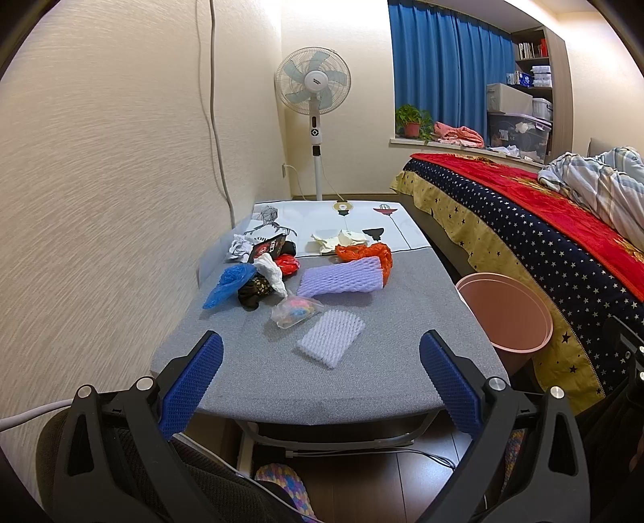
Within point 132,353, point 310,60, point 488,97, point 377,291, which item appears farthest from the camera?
point 488,97

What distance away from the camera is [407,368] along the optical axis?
0.28 metres

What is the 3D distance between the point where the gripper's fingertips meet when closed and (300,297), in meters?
0.27

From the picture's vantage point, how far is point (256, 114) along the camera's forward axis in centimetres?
78.1

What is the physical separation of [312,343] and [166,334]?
0.21 meters

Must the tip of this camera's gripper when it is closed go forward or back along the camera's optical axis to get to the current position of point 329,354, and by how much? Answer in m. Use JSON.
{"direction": "forward", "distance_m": 0.167}

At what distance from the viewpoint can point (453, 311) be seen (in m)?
0.35

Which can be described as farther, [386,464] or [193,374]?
[386,464]

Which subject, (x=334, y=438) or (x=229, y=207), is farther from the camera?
(x=229, y=207)

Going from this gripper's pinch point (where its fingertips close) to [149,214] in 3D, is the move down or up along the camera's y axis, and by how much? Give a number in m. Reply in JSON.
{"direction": "up", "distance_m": 0.099}

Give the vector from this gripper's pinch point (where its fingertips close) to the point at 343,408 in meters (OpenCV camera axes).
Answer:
(0.022, 0.122, 0.102)

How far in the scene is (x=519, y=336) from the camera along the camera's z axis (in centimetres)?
44.0

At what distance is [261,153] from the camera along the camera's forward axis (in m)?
0.89

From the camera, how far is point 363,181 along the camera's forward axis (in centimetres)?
175.9

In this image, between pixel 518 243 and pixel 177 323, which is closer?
pixel 177 323

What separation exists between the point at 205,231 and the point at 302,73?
1.17 meters

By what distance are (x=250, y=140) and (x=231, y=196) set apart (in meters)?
0.29

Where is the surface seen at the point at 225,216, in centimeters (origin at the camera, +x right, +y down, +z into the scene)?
(-22.9, -10.8, 54.4)

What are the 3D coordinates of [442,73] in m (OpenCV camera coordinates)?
(1.201, -1.898, 1.730)

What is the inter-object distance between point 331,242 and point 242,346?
1.088ft

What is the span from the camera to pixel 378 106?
4.808 feet

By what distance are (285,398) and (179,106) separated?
0.46 m

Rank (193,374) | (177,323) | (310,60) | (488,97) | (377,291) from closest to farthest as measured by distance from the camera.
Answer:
(193,374), (177,323), (377,291), (310,60), (488,97)

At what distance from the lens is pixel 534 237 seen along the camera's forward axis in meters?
0.41

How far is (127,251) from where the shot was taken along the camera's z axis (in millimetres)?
221

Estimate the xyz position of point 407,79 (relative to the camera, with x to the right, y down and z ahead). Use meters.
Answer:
(0.814, -1.764, 1.805)

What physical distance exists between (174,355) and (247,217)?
1.686 feet
